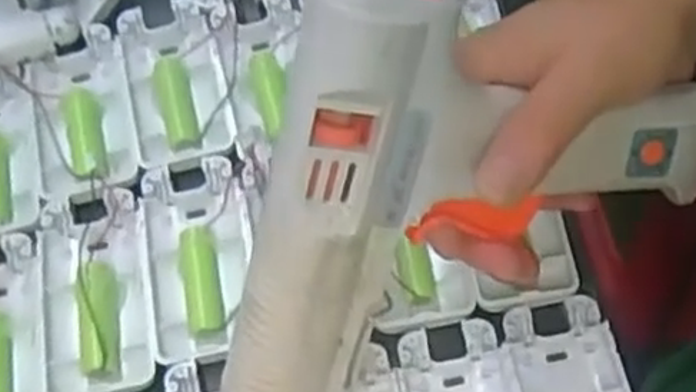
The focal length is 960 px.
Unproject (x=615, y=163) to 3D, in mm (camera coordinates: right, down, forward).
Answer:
(101, -12, 351)

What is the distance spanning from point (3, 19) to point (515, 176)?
0.299 m

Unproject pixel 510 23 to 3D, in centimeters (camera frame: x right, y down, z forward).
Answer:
(6.0, -6.3, 34.6)

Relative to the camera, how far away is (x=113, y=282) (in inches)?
17.05

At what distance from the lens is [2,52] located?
0.492 meters

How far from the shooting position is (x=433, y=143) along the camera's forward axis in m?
0.329

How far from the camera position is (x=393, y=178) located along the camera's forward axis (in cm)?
33.0

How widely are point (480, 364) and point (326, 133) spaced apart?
5.32 inches

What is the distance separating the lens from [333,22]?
29.7cm

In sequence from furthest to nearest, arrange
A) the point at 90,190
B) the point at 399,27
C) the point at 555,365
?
the point at 90,190
the point at 555,365
the point at 399,27

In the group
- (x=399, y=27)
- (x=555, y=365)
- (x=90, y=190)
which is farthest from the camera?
(x=90, y=190)

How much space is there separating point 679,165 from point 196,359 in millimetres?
212

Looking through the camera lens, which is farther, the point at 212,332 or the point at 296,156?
the point at 212,332

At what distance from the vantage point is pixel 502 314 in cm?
40.5

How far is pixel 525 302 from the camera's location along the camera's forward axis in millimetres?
405

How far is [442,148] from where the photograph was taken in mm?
331

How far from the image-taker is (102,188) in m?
0.449

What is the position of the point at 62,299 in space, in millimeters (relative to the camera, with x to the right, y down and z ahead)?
(-124, 45, 434)

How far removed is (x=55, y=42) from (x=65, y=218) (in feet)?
0.324

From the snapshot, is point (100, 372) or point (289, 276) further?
point (100, 372)

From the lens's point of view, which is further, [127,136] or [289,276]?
[127,136]

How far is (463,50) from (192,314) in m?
0.165

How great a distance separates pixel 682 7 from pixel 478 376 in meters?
0.172
